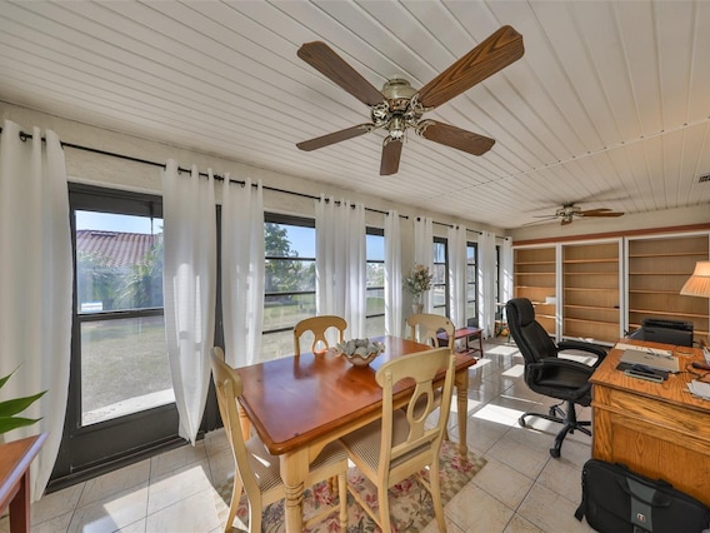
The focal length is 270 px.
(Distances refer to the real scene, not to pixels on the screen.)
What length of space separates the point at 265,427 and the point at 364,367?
851 mm

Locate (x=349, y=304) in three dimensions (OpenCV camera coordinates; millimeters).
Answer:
(-52, 434, 3143)

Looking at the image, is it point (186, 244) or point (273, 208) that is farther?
point (273, 208)

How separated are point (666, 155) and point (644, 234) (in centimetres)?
297

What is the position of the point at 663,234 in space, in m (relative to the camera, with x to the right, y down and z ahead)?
(4.95, -0.51, 4.22)

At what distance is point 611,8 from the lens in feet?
3.40

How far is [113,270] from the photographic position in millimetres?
2155

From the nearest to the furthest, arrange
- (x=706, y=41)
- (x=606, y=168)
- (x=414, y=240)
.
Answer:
(x=706, y=41) < (x=606, y=168) < (x=414, y=240)

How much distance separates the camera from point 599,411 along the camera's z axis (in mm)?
1522

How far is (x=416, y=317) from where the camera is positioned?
2.68 metres

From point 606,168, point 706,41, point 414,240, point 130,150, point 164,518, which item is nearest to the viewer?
point 706,41

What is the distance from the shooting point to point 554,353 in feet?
8.78

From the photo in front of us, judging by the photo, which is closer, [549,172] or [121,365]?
[121,365]

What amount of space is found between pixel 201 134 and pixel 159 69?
667 mm

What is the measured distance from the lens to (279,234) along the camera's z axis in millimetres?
2909

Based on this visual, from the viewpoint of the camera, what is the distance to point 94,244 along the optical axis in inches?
82.2

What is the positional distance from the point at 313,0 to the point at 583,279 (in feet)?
21.1

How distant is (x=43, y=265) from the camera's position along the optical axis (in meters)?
1.77

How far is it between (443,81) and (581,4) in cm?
59

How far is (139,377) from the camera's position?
225cm

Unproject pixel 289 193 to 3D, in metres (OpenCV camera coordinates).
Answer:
(-0.66, -0.75, 2.84)

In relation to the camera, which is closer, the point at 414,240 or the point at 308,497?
the point at 308,497

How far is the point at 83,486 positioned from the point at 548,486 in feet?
10.3
